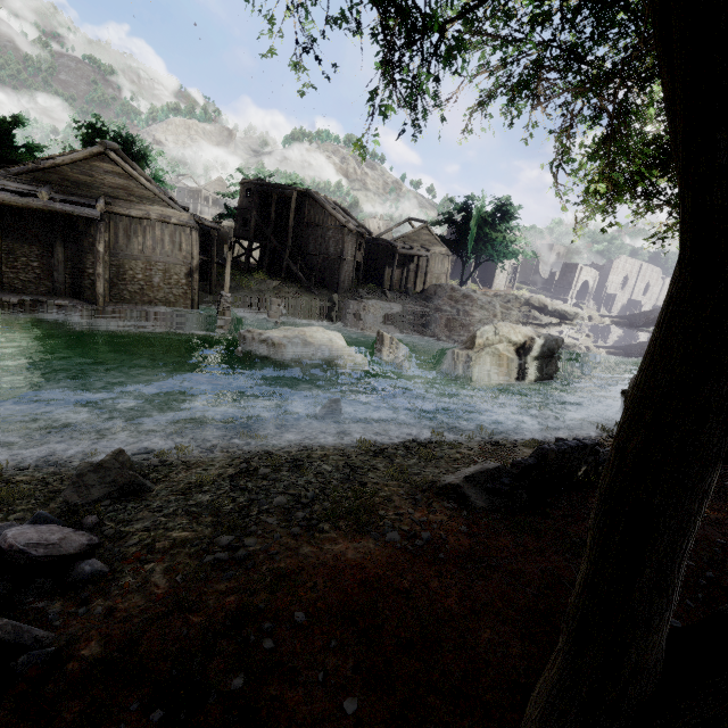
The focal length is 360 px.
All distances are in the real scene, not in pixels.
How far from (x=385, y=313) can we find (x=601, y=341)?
27.9 m

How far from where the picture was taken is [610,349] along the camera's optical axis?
38594 mm

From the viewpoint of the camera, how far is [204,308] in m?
25.3

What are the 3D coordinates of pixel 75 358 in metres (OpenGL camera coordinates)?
(-12.32, 0.22, -15.55)

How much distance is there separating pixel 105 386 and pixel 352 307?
23.2 m

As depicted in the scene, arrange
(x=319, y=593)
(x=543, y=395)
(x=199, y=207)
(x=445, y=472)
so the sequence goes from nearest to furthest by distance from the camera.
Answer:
1. (x=319, y=593)
2. (x=445, y=472)
3. (x=543, y=395)
4. (x=199, y=207)

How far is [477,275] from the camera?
2404 inches

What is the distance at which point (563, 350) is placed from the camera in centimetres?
2778

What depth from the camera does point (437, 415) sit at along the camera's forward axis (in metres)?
13.5

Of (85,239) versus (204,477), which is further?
(85,239)

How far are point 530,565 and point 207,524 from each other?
4.33 meters

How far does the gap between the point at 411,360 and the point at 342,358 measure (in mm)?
4534

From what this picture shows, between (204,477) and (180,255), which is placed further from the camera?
(180,255)

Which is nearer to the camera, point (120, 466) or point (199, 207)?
point (120, 466)

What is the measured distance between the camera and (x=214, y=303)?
28.5 metres

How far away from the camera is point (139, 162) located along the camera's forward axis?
1379 inches

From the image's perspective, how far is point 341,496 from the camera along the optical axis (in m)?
6.23

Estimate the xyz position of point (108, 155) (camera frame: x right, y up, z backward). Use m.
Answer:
(-13.99, 11.43, -19.94)

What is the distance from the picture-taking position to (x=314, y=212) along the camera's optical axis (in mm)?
36656

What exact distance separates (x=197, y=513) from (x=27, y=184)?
23.2 meters

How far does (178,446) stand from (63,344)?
13384mm

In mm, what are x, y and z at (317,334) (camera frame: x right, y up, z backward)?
(-2527, 1591, -19969)

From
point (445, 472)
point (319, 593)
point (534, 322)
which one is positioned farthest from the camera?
point (534, 322)
